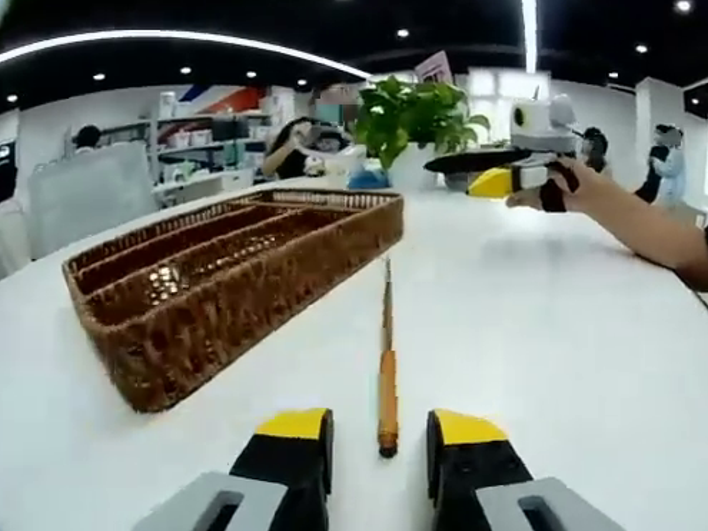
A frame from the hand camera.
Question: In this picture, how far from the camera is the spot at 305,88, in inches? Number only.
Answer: 211.7

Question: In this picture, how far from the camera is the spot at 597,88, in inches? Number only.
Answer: 119.3

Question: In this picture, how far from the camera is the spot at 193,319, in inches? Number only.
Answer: 5.5

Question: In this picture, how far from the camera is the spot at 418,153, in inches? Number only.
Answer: 28.1

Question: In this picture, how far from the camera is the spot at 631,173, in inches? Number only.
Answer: 116.2

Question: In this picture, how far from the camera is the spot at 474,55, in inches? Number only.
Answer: 147.4

